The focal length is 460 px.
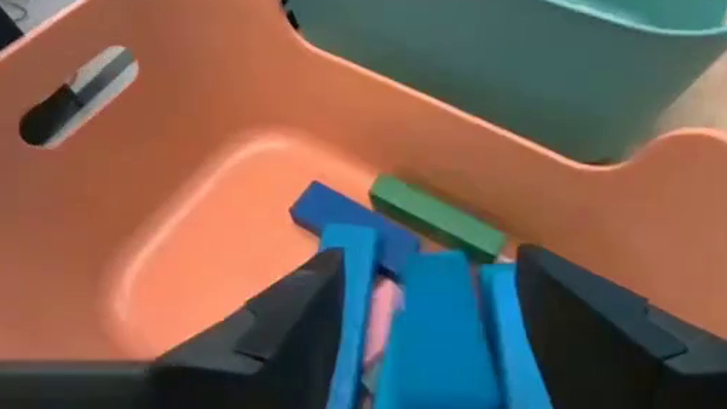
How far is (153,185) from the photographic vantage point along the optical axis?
0.255 meters

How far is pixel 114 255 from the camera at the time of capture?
0.835ft

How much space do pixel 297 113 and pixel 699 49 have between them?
199 millimetres

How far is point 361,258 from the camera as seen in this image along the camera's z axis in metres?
0.225

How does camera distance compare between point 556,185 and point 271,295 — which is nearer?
point 271,295

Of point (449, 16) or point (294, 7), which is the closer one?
point (449, 16)

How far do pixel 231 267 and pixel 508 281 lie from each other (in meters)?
0.146

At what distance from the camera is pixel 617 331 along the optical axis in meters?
0.064

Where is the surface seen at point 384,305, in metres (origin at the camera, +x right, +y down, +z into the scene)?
(0.010, 0.049, 0.223)

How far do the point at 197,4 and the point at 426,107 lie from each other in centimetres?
12.1

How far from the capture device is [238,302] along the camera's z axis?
24.6cm

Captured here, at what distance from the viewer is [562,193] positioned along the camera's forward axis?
0.206 metres

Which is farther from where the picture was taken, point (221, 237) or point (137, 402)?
point (221, 237)

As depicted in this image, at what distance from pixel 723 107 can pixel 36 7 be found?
7.387 feet

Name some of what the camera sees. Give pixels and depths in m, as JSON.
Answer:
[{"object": "blue block", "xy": [435, 339], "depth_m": 0.166}]

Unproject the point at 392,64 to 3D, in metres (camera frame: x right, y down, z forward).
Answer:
(0.018, -0.085, 0.280)

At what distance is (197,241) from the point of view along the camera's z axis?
10.48 inches

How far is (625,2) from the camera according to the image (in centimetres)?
32.4
